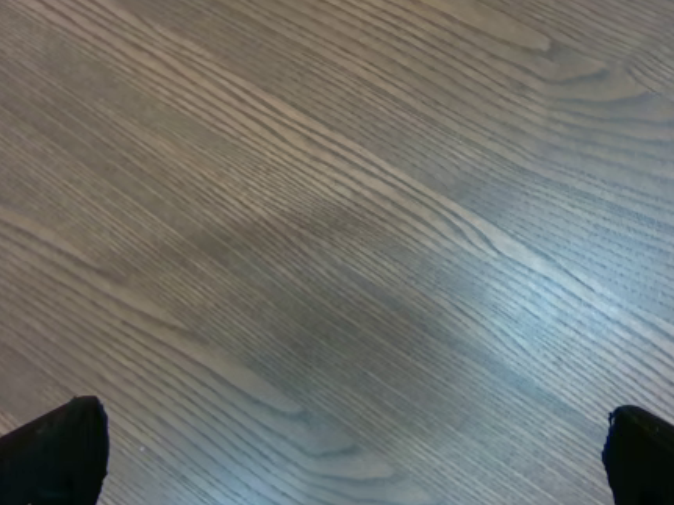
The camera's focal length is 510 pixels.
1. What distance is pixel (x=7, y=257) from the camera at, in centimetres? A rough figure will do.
Somewhere near 37 cm.
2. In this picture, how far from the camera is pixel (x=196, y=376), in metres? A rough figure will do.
The camera is 0.34 m from pixel (x=196, y=376).
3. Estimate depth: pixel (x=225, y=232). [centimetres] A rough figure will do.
Depth: 34 cm.
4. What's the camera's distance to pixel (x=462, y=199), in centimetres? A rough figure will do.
About 32 cm.
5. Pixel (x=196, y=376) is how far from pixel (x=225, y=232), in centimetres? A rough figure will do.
It's about 10 cm.
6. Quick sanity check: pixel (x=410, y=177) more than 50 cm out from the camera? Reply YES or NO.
NO
